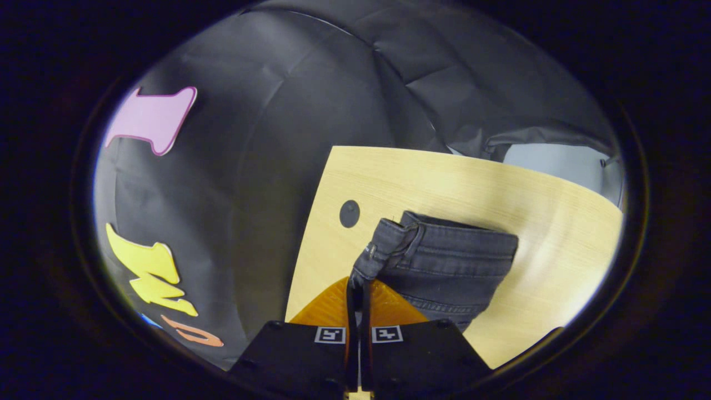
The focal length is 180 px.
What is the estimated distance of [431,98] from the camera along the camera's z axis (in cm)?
55.0

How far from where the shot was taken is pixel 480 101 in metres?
0.484

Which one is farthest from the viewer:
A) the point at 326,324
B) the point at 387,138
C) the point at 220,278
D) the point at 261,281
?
the point at 387,138

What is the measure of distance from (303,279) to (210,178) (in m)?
0.371

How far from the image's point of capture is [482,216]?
0.167 metres

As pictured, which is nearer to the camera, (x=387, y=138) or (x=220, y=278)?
(x=220, y=278)

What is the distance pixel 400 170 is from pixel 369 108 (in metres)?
0.305

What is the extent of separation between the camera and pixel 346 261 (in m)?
0.325

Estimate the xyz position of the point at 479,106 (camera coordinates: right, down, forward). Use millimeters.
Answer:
(521, -474, 510)

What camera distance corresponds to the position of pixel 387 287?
0.116 metres

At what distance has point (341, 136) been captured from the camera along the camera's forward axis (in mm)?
449

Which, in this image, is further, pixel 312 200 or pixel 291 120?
pixel 312 200

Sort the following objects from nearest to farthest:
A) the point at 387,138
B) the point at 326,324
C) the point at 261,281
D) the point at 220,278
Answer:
the point at 326,324 < the point at 220,278 < the point at 261,281 < the point at 387,138

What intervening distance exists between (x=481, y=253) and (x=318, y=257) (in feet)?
1.135

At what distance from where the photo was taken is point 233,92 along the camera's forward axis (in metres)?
0.232

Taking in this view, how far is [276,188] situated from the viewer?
39.3 cm

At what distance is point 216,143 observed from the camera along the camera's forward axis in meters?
0.258

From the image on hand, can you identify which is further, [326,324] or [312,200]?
[312,200]

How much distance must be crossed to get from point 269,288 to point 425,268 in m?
0.485

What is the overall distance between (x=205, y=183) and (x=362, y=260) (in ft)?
1.147

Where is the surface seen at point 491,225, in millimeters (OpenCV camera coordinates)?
(152, 27, 158)

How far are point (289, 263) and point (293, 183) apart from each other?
262 mm

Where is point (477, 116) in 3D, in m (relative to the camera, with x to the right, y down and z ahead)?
(0.545, -0.446, 0.569)
